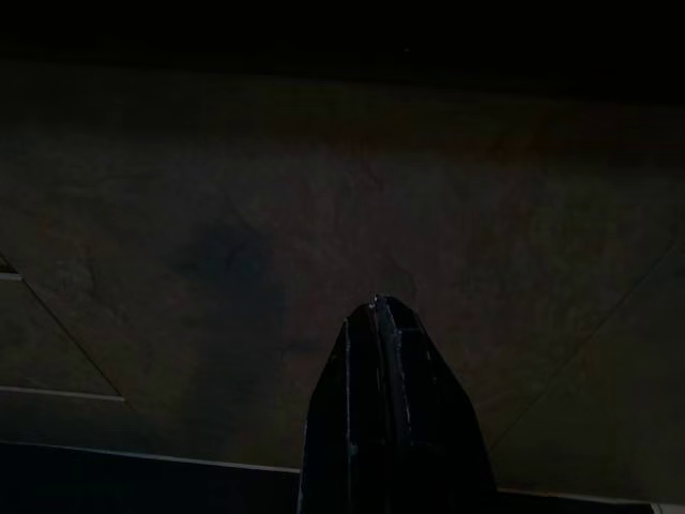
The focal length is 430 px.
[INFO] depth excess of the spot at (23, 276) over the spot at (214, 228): 5 centimeters.
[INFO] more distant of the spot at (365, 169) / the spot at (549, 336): The spot at (549, 336).
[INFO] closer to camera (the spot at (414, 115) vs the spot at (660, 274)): The spot at (414, 115).
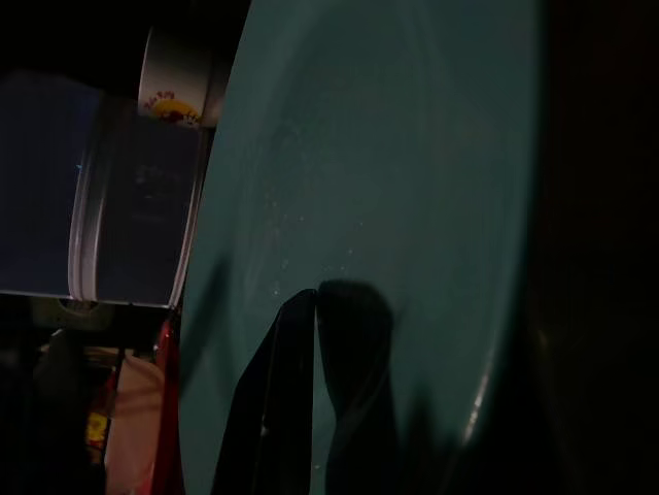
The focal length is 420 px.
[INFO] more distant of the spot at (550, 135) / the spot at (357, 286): The spot at (357, 286).
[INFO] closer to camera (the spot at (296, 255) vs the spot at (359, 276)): The spot at (359, 276).
